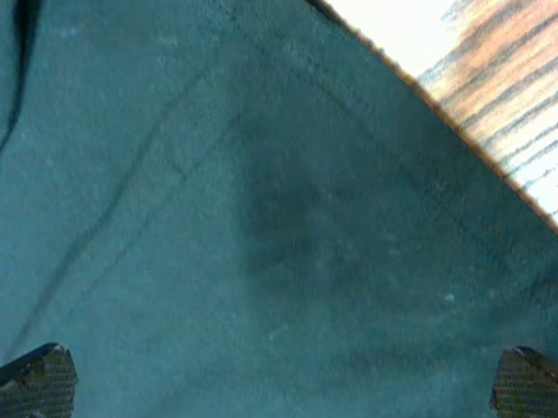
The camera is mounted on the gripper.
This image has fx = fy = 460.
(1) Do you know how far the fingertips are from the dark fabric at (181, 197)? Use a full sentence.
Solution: The separation between the fingertips and the dark fabric at (181, 197) measures 9.6 centimetres.
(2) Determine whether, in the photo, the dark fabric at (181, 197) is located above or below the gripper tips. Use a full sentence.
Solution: In the photo, the dark fabric at (181, 197) is above the gripper tips.
